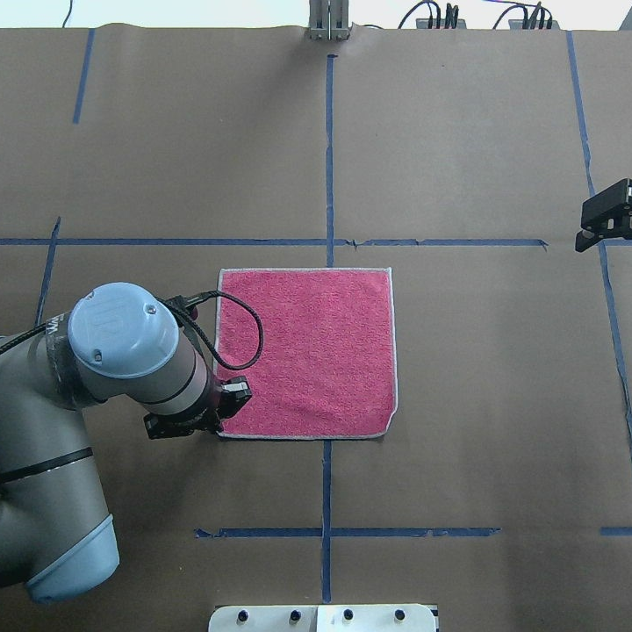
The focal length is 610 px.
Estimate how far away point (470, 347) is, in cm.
84.2
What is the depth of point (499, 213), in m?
0.916
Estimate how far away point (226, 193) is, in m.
0.928
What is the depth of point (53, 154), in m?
0.943
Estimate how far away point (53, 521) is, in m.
0.485
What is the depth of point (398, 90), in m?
0.992
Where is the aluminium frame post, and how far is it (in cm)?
(328, 20), 99.2 cm
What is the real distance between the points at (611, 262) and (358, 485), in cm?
48.5
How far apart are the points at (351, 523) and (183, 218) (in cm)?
49.4
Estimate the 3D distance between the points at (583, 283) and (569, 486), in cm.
28.8
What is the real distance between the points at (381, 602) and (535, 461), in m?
0.260
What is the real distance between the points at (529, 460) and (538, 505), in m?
0.055
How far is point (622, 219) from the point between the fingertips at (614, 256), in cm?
7.6
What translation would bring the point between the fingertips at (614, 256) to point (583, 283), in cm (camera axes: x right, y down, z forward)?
5.2, 1.8, 22.0
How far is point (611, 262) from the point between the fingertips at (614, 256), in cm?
24.9
